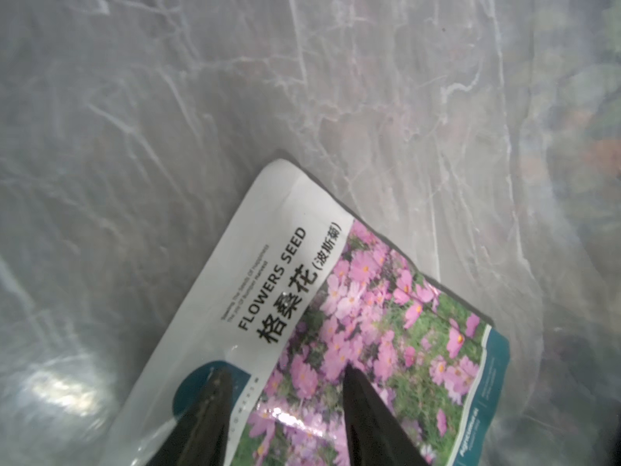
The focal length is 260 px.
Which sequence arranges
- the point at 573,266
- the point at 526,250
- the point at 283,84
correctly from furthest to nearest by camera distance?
the point at 573,266
the point at 526,250
the point at 283,84

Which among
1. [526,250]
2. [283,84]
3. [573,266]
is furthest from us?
[573,266]

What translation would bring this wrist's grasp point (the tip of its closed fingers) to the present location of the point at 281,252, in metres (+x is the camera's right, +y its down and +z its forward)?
(-0.005, -0.044, 0.009)

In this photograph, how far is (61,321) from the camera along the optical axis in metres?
0.073

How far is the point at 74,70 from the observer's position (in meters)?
0.074

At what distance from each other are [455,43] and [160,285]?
18.0cm

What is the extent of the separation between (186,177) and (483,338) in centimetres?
17.5

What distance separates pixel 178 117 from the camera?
0.283ft

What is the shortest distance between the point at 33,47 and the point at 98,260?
0.060 m

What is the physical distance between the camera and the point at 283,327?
103 mm

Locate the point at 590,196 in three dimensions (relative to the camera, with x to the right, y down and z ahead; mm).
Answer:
(214, -26, 217)

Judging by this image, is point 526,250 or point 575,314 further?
point 575,314

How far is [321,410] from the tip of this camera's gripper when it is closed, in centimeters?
2.7

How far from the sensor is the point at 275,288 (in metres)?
0.102

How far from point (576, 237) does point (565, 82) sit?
10.4 cm

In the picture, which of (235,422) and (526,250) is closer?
(235,422)

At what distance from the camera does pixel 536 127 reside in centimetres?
18.1

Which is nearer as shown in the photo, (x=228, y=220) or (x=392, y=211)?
(x=228, y=220)

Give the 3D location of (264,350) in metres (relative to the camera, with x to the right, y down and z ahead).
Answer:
(-0.018, 0.043, 0.100)

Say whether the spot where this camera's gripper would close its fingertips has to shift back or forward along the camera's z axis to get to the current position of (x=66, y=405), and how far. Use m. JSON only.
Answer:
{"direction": "back", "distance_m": 0.021}

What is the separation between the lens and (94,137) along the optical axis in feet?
0.249

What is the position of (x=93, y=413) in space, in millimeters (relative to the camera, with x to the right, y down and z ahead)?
(-68, 53, 77)

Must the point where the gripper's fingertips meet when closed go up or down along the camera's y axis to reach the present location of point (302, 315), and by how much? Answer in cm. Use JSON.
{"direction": "up", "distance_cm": 1.9}

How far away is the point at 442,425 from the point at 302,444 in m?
0.079

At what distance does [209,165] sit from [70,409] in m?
0.084

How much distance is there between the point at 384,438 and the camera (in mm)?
65

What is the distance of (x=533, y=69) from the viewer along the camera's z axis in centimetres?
17.8
